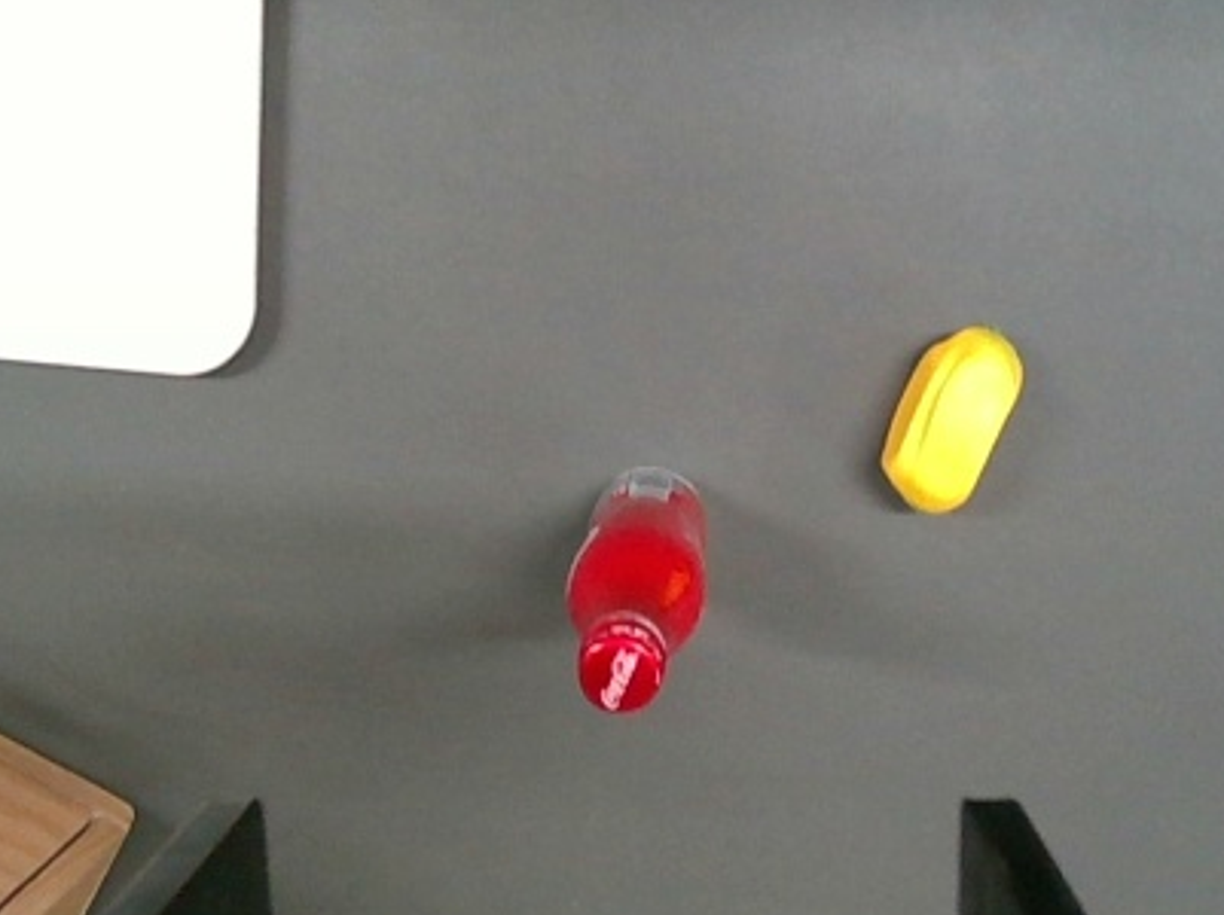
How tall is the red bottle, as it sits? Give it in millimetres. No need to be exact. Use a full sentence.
In this pose, the height of the red bottle is 186 mm.
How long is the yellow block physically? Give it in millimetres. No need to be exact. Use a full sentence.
The longest visible dimension of the yellow block is 82 mm.
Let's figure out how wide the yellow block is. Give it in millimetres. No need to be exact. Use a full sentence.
A gripper closing on the yellow block needs an opening of about 44 mm.
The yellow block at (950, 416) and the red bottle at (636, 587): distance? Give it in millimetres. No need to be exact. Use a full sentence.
The 3D distance between the yellow block at (950, 416) and the red bottle at (636, 587) comes to 168 mm.
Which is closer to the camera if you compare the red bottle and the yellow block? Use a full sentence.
Of the red bottle and the yellow block, the lower depth value goes to the red bottle.
